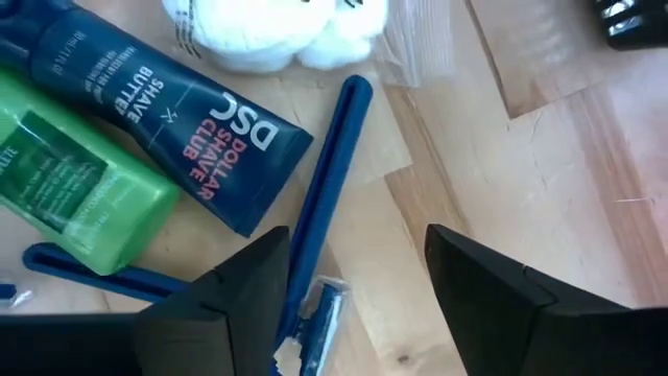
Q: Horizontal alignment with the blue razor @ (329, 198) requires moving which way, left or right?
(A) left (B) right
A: A
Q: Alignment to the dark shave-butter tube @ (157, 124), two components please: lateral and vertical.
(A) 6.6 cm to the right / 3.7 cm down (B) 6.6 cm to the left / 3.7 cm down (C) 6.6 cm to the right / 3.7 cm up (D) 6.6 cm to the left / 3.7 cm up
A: D
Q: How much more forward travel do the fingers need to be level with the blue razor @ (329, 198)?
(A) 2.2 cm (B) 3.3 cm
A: A
